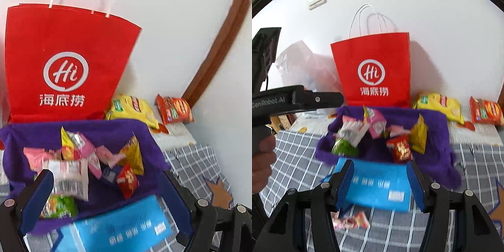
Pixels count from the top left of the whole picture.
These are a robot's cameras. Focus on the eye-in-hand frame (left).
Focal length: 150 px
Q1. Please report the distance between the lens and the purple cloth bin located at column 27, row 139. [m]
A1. 0.267 m.

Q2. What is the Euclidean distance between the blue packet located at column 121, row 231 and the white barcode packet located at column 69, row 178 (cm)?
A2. 11.2 cm.

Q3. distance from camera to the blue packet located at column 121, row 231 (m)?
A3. 0.186 m.

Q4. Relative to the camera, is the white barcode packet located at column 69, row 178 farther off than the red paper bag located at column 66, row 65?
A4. No.

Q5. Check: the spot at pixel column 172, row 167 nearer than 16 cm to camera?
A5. No.

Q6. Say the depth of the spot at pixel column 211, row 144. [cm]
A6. 61.8 cm.

